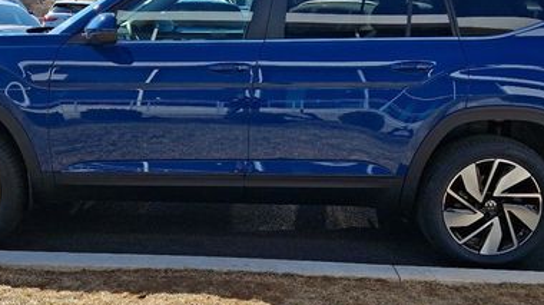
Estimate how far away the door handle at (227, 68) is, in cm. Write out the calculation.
Edge pixels: (207, 66), (253, 68)
True size ≈ 24.3 cm
Size in pixels = sqrt((253 - 207)^2 + (68 - 66)^2) = 46 px
Focal length ≈ 660 px
Depth = focal length * true size / size in pixels = 660 * 24.3 / 46 = 348.7 cm
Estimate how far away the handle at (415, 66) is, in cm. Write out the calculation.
Edge pixels: (391, 64), (434, 68)
True size ≈ 22.9 cm
Size in pixels = sqrt((434 - 391)^2 + (68 - 64)^2) = 43 px
Depth = focal length * true size / size in pixels = 660 * 22.9 / 43 = 351.5 cm
